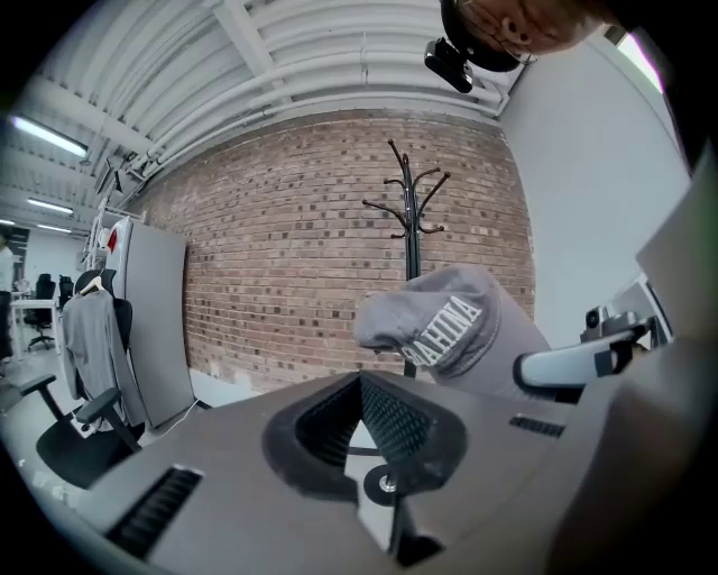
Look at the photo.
The camera's distance to the point at column 481, row 366 comes out to 11 centimeters.
The segment joining the point at column 434, row 336 and the brick wall located at column 281, row 225 has a length of 119 centimeters.
Compared with the cap located at column 448, row 326, the point at column 319, row 307 is farther from the lens by 89 centimeters.
The stand located at column 411, row 225 appears at a camera distance of 66 centimeters.
Along the camera's viewing axis, the brick wall located at column 281, row 225 is 104 centimeters out.
The image puts the point at column 415, row 206 at a depth of 66 centimeters.
From where the picture was taken, the point at column 434, row 336 is about 12 centimeters away.
The depth offset of the point at column 247, row 194 relative to the point at column 499, row 330 is 98 centimeters.
